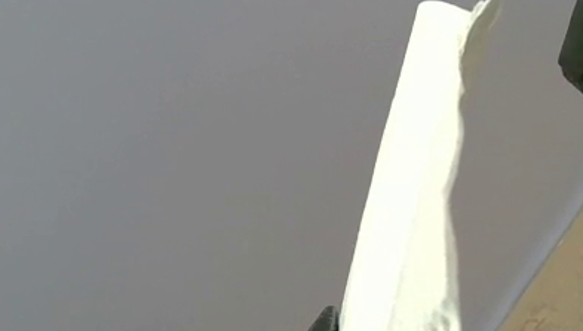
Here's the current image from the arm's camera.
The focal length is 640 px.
| the point at x=506, y=110 distance to camera | 0.795 m |
| estimated depth of the point at x=112, y=199 | 0.681 m |
| distance from camera to the point at x=189, y=74 | 0.707 m |
| camera depth of the point at x=28, y=128 | 0.661 m |
| the point at x=135, y=279 depth (from camera) | 0.684 m |
| 3D dist the point at x=135, y=279 to the point at x=76, y=212 | 0.089 m |
